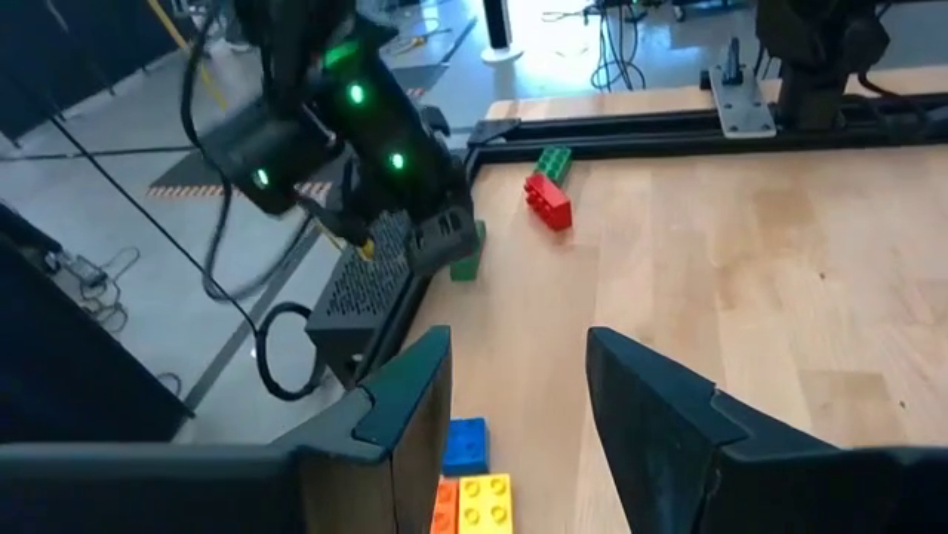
Depth aside, aligning with the yellow block at (x=485, y=505) needs a move of 0.6 cm left and 17.1 cm down.
The TCP must translate sideways to align with the red block at (x=548, y=200), by 5.8 cm right.
Looking down the gripper's axis, the fingertips are behind the yellow block at (x=485, y=505) by 12.3 cm.
The depth of the red block at (x=548, y=200) is 47.3 cm.
